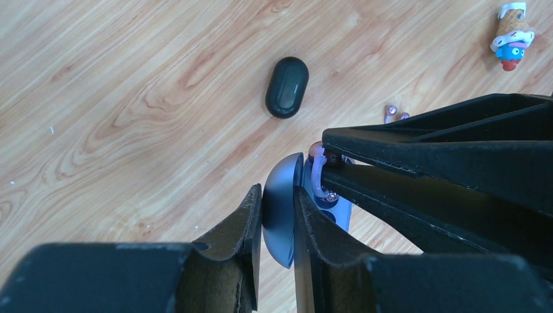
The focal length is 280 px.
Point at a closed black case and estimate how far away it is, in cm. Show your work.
Location: (287, 87)
Edge pixels: (278, 117), (296, 57)
Span in the image = √((296 − 278)² + (117 − 57)²) = 63 px
True span ≈ 6.6 cm
Distance = focal length × true span ÷ span in the image = 280 × 6.6 ÷ 63 = 29.3 cm
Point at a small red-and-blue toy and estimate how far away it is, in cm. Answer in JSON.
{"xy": [513, 35], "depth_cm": 33.2}
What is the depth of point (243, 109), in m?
0.314
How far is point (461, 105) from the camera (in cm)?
11.7
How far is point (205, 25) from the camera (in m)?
0.297
